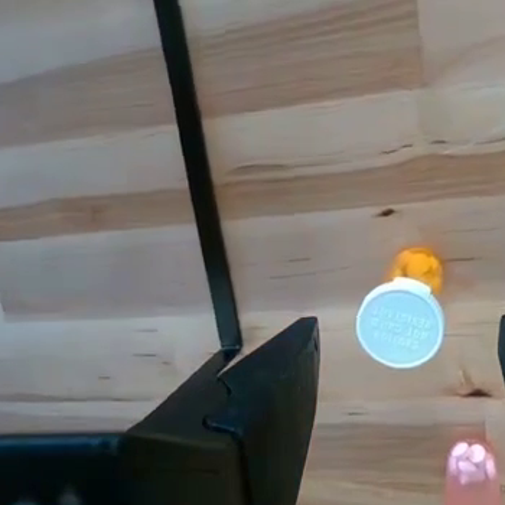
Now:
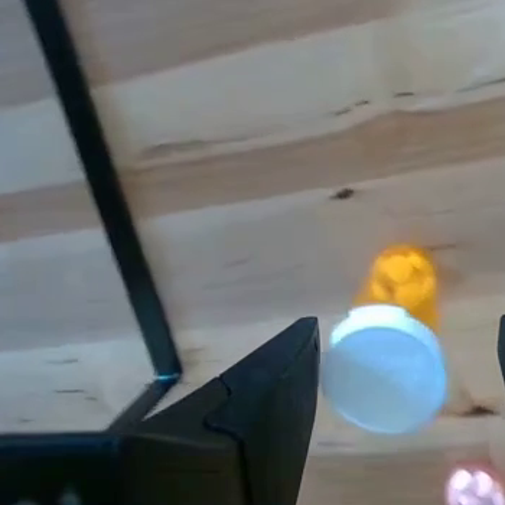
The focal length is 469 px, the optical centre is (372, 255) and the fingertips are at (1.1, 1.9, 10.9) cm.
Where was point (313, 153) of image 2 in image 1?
[366, 180]
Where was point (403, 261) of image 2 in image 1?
[424, 259]
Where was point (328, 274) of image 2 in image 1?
[367, 274]
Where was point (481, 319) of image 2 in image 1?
[483, 317]
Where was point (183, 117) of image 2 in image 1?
[270, 146]
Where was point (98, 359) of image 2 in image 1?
[174, 331]
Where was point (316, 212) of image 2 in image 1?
[364, 225]
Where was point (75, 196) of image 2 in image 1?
[177, 200]
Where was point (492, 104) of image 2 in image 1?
[503, 154]
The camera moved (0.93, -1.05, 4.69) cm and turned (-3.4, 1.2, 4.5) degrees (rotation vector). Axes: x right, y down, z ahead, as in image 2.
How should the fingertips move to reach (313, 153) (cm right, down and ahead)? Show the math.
In image 1: (366, 180)
Lens distortion: small
Corrected for the turn = (366, 180) rotated by (3.4, -1.2, -4.5) degrees = (349, 152)
Shift in x = 349 - 313 = 36 px
Pixels from centre = 349 - 372 = -23 px
Depth = (focal length × move right - pixels from centre × move ahead) / shift = (469 × 0.93 - (-23) × 4.69) / 36 = (436.17 - (-107.87)) / 36 = 544.04 / 36 = 15.1 cm
Right of the camera = (x - centre x) × depth / focal length = (313 - 372) × 15.1 / 469 = -1.9 cm
Down from the camera = (y - centre y) × depth / focal length = (153 - 255) × 15.1 / 469 = -3.3 cm
Offset = (right, down, depth) - fingertips = (-1.9, -3.3, 15.1) - (1.1, 1.9, 10.9) = (-3.0, -5.2, 4.2) cm
Would closing now pinch that exact spot? no
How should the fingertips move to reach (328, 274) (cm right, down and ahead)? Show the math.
In image 1: (367, 274)
Lens distortion: small
Corrected for the turn = (367, 274) rotated by (3.4, -1.2, -4.5) degrees = (358, 247)
Shift in x = 358 - 328 = 30 px
Pixels from centre = 358 - 372 = -14 px
Depth = (focal length × move right - pixels from centre × move ahead) / shift = (469 × 0.93 - (-14) × 4.69) / 30 = (436.17 - (-65.66)) / 30 = 501.83 / 30 = 16.7 cm
Right of the camera = (x - centre x) × depth / focal length = (328 - 372) × 16.7 / 469 = -1.6 cm
Down from the camera = (y - centre y) × depth / focal length = (274 - 255) × 16.7 / 469 = 0.7 cm
Offset = (right, down, depth) - fingertips = (-1.6, 0.7, 16.7) - (1.1, 1.9, 10.9) = (-2.7, -1.2, 5.8) cm
Would closing now pinch that exact spot? no
